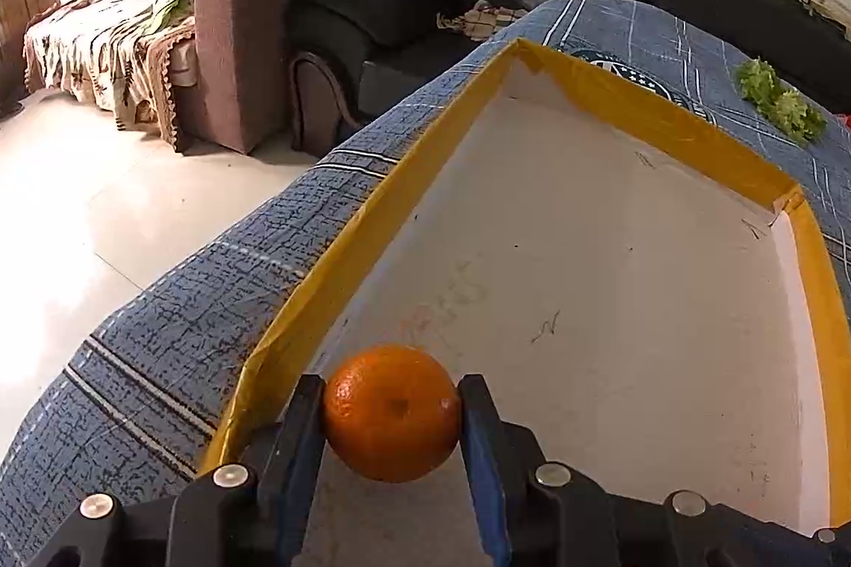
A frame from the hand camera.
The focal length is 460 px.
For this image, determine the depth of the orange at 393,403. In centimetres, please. Roughly 10.0 centimetres.
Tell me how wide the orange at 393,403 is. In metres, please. Roughly 0.032 metres.
